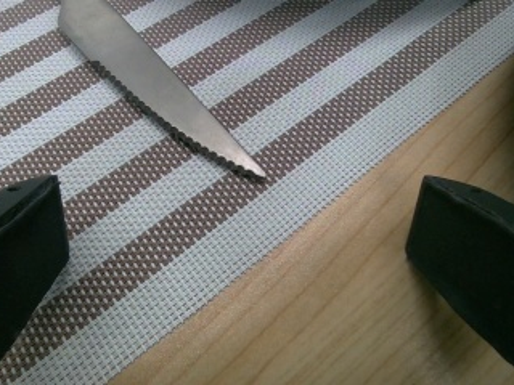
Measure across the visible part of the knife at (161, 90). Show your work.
Actual size ≈ 1.6 cm
Edges: (141, 111), (176, 77)
Size in pixels = √((176 - 141)² + (111 - 77)²) = 49 px
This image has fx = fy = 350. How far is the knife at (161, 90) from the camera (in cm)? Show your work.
Depth = focal length × actual size / size in pixels = 350 × 1.6 / 49 = 11.4 cm
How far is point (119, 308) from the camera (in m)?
0.091
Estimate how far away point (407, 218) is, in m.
0.099
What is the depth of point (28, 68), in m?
0.126
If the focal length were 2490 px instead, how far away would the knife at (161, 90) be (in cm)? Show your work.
Depth = focal length × actual size / size in pixels = 2490 × 1.6 / 49 = 81.3 cm
